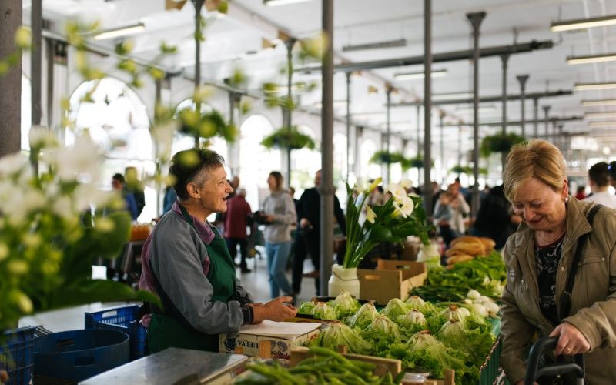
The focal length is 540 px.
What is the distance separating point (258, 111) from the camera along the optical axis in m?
15.8

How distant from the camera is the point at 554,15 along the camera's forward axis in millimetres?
9875

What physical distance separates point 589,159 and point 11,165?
3178 centimetres

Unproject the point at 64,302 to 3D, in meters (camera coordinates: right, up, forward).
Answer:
(-0.42, -0.19, 0.92)

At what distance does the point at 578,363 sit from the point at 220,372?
1.16m

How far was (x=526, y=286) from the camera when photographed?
1.96 metres

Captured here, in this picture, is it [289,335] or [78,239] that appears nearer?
[78,239]

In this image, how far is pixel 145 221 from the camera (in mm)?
8227

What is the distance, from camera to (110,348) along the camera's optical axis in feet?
7.68

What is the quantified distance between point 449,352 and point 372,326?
319 mm

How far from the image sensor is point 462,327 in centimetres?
210

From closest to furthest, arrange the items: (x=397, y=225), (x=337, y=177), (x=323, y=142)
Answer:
(x=397, y=225) < (x=323, y=142) < (x=337, y=177)

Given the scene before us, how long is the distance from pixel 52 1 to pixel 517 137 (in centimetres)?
896

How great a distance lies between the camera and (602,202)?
430cm

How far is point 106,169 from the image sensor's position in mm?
789

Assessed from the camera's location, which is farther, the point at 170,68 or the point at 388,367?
the point at 170,68

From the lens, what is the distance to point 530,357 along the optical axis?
1477mm

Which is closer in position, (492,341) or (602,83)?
(492,341)

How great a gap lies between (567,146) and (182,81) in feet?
68.8

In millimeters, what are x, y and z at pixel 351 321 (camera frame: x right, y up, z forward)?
(187, -554, 2305)

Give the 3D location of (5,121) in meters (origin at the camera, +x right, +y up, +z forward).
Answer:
(-1.05, 0.25, 1.87)

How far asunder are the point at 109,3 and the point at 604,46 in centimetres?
1020

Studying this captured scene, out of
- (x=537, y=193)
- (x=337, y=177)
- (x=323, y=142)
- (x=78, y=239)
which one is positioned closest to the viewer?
(x=78, y=239)
